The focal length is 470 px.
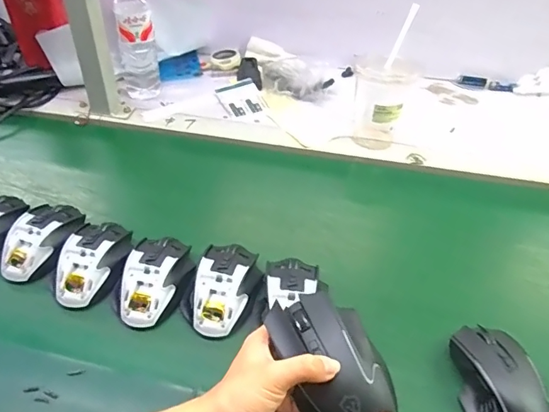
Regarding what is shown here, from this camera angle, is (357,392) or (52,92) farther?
(52,92)

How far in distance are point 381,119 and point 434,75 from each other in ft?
0.942

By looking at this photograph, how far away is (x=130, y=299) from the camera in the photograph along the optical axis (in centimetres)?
47.8

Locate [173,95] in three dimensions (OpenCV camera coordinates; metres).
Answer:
(-0.181, -0.199, 0.822)

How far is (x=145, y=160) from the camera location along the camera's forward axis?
0.760 metres

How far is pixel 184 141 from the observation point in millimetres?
754

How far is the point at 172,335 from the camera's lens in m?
0.484

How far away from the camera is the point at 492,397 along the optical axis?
0.424 m

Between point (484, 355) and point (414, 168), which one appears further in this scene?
point (414, 168)

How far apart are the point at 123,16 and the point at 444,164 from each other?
0.532m

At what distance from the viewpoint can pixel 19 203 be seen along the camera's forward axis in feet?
1.920

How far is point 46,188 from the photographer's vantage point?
2.048 feet

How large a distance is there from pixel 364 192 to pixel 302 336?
0.391m

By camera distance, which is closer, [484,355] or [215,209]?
[484,355]

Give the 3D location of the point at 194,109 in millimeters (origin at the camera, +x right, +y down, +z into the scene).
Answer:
(-138, -166, 789)

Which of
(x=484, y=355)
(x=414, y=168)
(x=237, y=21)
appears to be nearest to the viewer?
(x=484, y=355)

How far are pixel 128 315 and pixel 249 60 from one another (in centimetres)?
55.0

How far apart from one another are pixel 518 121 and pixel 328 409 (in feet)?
2.154

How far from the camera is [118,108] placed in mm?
762

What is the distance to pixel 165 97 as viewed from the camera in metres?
0.813

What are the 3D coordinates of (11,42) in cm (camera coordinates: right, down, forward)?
(-51.4, -32.1, 87.2)

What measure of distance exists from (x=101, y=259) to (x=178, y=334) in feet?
0.388

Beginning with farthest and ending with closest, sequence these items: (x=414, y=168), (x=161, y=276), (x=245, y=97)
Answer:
(x=245, y=97) > (x=414, y=168) > (x=161, y=276)
